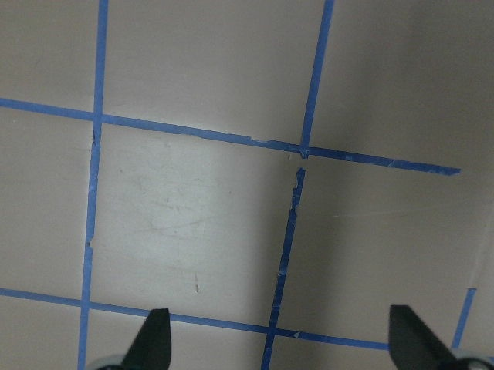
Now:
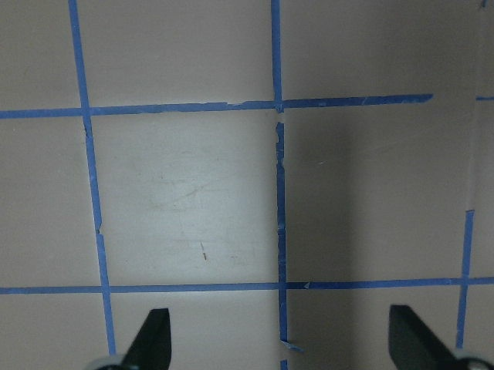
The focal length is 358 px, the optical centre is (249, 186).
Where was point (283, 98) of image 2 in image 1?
[310, 144]
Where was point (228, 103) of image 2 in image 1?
[252, 138]
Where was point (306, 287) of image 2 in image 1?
[295, 336]
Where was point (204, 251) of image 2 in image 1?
[197, 283]
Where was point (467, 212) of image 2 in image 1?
[469, 289]
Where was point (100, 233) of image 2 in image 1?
[90, 246]
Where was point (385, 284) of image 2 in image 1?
[374, 346]
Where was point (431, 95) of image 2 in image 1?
[459, 170]
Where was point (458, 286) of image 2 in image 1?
hidden
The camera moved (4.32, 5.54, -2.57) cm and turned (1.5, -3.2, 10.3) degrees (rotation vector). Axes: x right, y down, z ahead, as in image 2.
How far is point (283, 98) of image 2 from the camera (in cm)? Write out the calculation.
Same point in image 1: (310, 144)
Lens distortion: small
Corrected for the turn = (310, 144) rotated by (-1.5, 3.2, -10.3) degrees = (323, 141)
Disparity in y = 141 − 98 = 43 px
Pixels from centre = 141 − 186 = -45 px
Depth = (focal length × move down − pixels from centre × move ahead) ÷ disparity = (358 × 5.54 − (-45) × (-2.57)) ÷ 43 = (1983.32 − 115.65) ÷ 43 = 1867.67 ÷ 43 = 43.4 cm
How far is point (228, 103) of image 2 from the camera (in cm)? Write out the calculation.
Same point in image 1: (252, 138)
Lens distortion: small
Corrected for the turn = (252, 138) rotated by (-1.5, 3.2, -10.3) degrees = (264, 146)
Disparity in y = 146 − 103 = 43 px
Pixels from centre = 146 − 186 = -40 px
Depth = (focal length × move down − pixels from centre × move ahead) ÷ disparity = (358 × 5.54 − (-40) × (-2.57)) ÷ 43 = (1983.32 − 102.8) ÷ 43 = 1880.52 ÷ 43 = 43.7 cm
